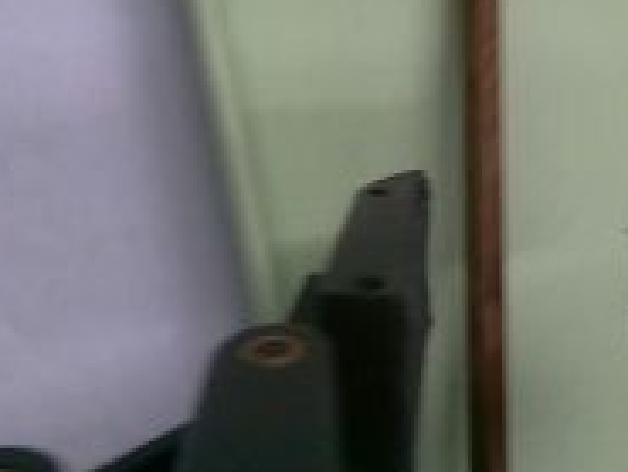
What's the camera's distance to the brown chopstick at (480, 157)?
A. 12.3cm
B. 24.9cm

A.

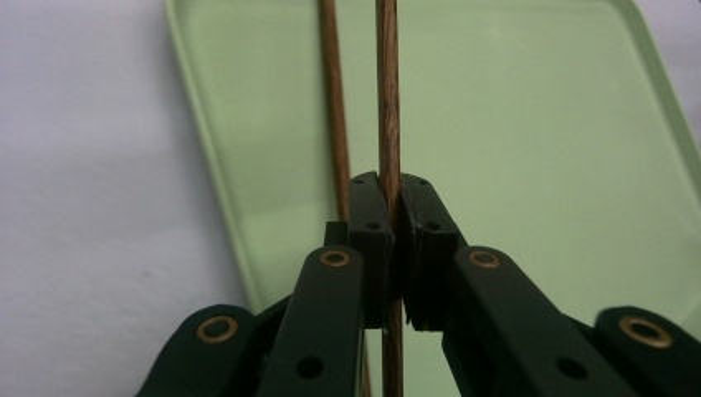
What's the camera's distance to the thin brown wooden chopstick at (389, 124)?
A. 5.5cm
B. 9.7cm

B.

